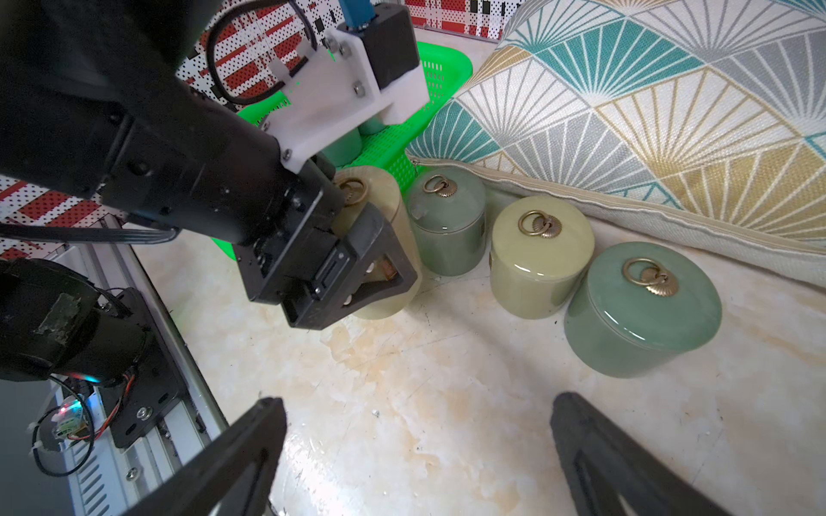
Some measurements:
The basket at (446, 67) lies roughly 43.9cm from the fingertips.
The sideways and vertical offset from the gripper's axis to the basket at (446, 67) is 4.3cm to the right and 12.6cm up.
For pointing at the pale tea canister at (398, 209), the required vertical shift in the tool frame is up.
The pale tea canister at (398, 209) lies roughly 11.2cm from the fingertips.
